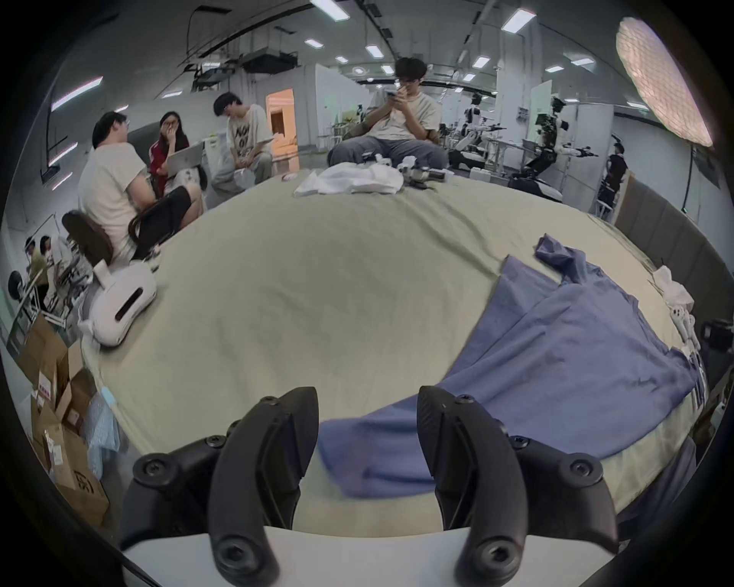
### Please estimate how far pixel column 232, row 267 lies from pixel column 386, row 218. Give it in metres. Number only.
0.33

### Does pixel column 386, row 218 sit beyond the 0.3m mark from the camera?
yes

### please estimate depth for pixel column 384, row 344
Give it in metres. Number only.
0.23

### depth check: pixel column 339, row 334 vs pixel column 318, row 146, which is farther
pixel column 318, row 146

